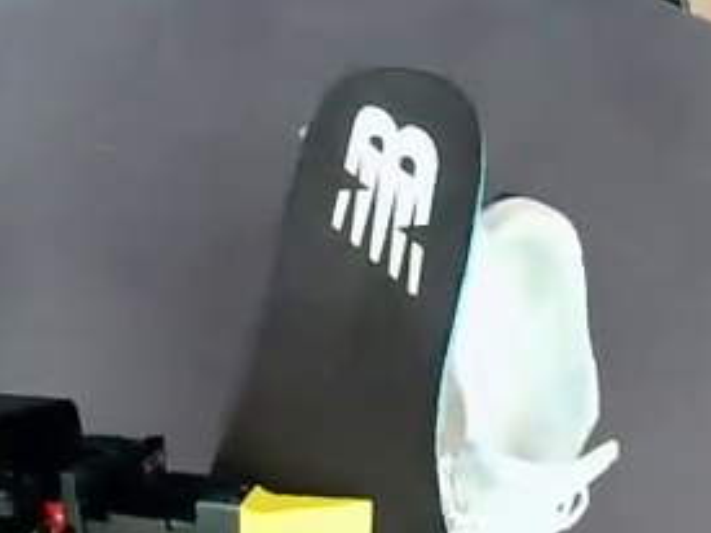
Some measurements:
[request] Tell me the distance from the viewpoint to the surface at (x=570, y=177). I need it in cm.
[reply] Depth: 39.3 centimetres.
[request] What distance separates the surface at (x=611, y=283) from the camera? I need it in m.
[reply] About 0.380 metres from the camera.
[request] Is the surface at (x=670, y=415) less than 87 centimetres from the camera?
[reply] Yes
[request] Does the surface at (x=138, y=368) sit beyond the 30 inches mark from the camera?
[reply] No
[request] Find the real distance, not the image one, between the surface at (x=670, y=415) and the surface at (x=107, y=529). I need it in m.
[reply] Around 0.392 metres.
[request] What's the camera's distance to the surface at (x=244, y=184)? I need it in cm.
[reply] Looks like 40.4 centimetres.
